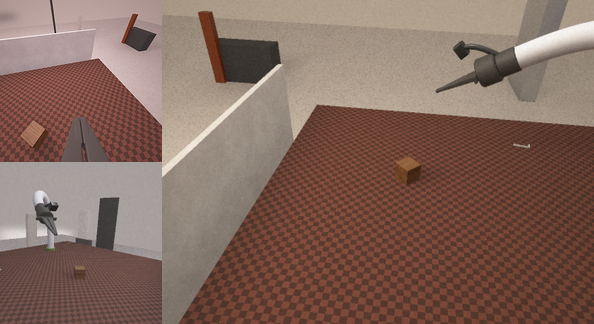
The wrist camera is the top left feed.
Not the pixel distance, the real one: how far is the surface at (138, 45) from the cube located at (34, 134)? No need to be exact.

255 cm.

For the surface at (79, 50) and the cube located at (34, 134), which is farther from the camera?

The surface at (79, 50).

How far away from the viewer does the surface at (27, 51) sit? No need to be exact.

54 cm.

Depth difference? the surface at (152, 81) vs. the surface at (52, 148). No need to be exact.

121 cm.

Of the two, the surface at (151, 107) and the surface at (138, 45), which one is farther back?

The surface at (138, 45).

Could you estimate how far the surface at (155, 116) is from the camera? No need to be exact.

106 cm.

